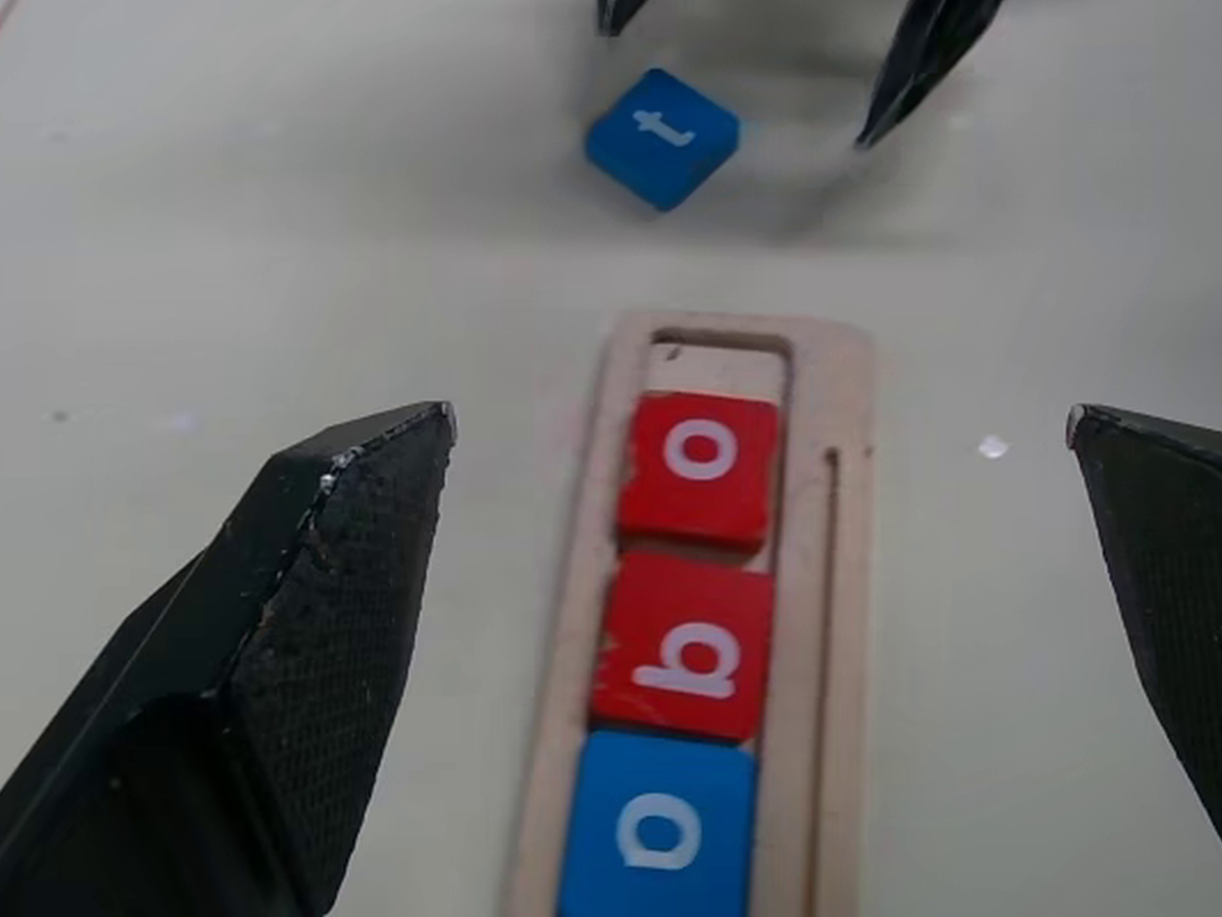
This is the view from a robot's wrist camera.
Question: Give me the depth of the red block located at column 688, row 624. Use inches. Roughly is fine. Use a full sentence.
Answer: From where the picture was taken, the red block located at column 688, row 624 is about 7 inches away.

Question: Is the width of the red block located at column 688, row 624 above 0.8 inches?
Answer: yes

